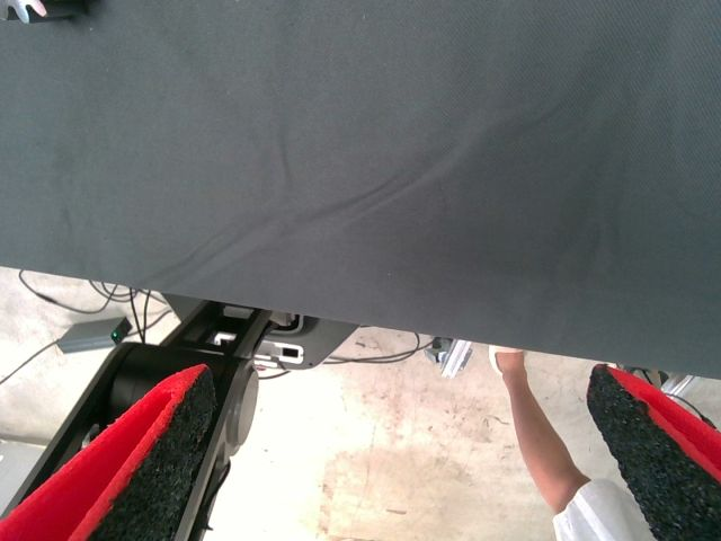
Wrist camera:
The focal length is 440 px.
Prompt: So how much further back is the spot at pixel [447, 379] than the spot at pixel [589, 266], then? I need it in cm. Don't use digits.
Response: one hundred thirty-seven centimetres

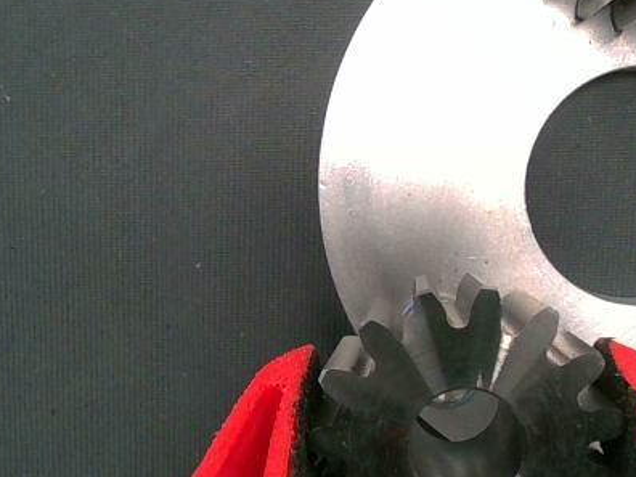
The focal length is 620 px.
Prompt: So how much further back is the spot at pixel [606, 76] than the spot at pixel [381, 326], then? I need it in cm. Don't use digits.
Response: five centimetres

